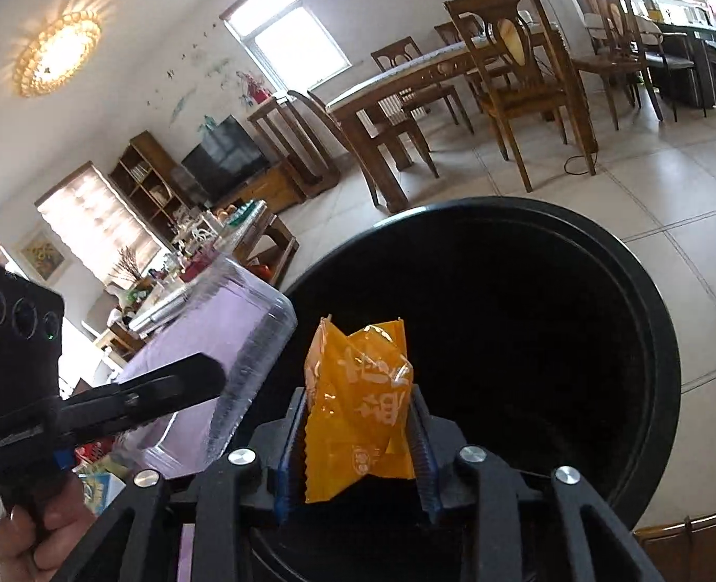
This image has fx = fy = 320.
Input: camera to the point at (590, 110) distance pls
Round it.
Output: 1.7 metres
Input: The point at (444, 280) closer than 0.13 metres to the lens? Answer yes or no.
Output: no
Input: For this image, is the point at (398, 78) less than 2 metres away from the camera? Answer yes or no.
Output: yes
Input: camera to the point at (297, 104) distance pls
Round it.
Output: 3.0 metres
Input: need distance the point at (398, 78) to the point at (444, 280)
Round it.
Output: 1.6 metres
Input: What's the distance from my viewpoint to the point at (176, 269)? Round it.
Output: 2.5 metres
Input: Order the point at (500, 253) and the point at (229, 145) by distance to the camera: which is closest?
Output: the point at (500, 253)
